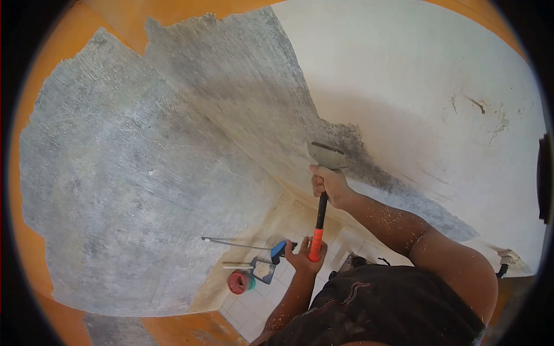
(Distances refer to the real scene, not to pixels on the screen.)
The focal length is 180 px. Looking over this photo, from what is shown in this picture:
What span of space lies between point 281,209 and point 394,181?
161.0 cm

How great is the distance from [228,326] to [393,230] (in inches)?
97.36

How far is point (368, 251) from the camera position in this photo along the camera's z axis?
1580 mm

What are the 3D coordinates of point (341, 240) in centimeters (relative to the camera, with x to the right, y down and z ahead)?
(65.5, 65.9, 173.8)

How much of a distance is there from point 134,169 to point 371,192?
1.055m

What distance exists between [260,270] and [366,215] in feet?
6.336

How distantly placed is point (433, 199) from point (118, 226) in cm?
136.7

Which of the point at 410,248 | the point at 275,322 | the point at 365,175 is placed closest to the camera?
the point at 410,248

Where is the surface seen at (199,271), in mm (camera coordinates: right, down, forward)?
(-748, 864, 1363)

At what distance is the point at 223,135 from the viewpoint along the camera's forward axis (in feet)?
3.397

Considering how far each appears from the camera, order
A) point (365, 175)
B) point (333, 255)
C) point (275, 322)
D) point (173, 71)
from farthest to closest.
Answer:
point (333, 255) → point (173, 71) → point (365, 175) → point (275, 322)

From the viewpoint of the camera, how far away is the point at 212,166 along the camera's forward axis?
42.21 inches

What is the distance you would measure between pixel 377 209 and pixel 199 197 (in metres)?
1.065

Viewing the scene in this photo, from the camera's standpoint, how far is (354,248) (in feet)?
5.377

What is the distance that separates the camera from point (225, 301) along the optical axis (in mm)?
1852

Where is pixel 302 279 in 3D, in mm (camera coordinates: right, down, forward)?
(58, 268, 418)

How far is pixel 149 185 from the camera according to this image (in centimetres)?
78.2

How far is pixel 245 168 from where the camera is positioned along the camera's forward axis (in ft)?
4.277

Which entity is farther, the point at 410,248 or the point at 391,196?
the point at 391,196

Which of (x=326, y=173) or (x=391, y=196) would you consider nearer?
(x=326, y=173)

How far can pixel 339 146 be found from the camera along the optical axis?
0.401 m

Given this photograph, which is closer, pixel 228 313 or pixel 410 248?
pixel 410 248

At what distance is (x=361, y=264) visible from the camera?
1.117m
